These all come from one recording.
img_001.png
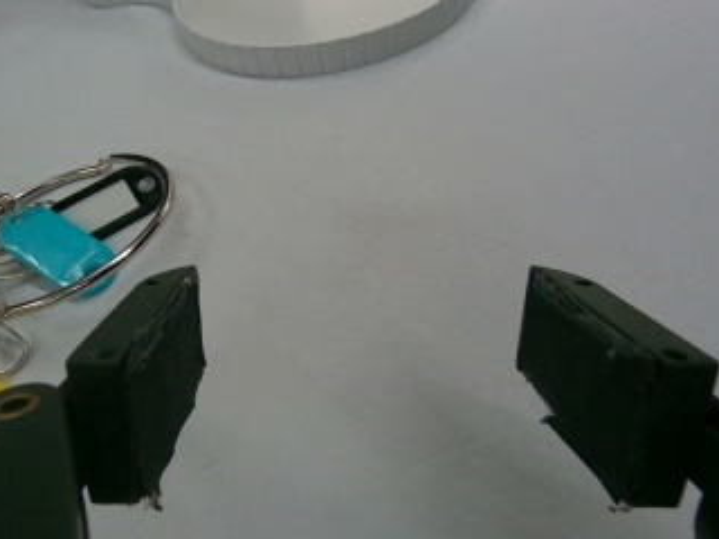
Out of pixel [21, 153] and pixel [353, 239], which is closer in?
Pixel [353, 239] is nearer the lens.

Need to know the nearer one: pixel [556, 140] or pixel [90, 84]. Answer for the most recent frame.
Pixel [556, 140] is nearer.

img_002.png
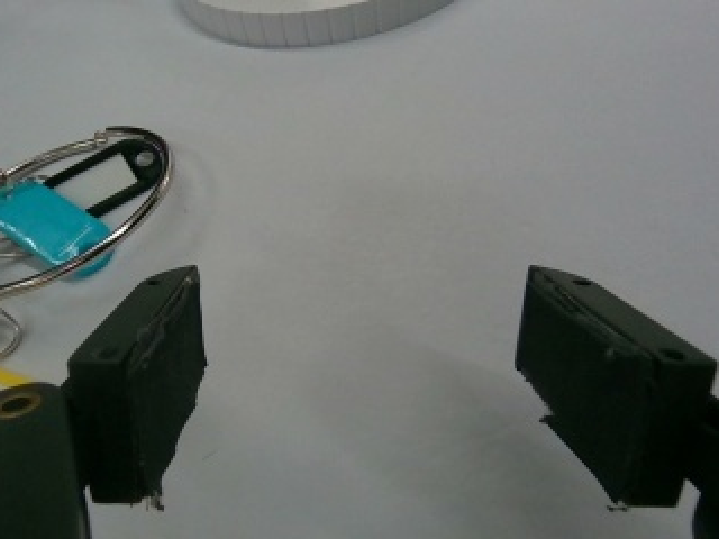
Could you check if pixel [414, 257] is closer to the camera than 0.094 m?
No

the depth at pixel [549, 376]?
It's 0.087 m away.

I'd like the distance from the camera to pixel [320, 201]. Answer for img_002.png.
About 0.165 m.

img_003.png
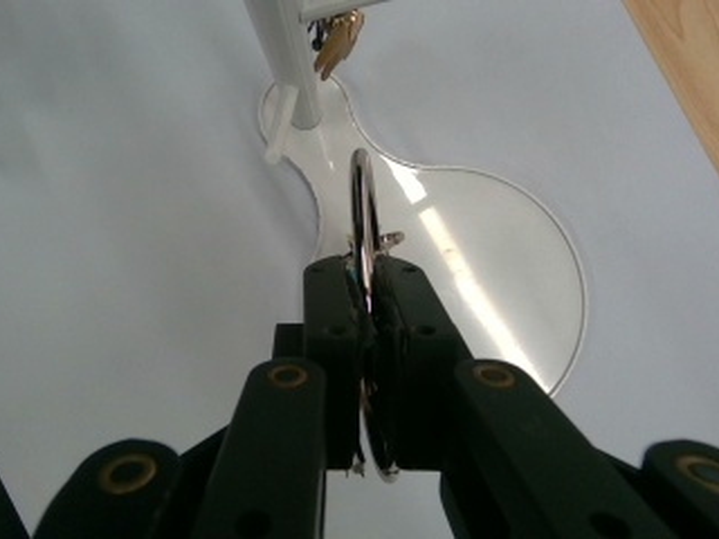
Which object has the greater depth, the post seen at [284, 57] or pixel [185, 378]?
Probably pixel [185, 378].

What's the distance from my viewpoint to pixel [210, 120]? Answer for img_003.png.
About 0.309 m.

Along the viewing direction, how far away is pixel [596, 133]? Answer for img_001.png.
Approximately 0.188 m.

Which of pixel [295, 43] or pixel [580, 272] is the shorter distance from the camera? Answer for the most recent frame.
Pixel [295, 43], it seems.

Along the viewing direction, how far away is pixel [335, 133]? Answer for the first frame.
The depth is 0.202 m.

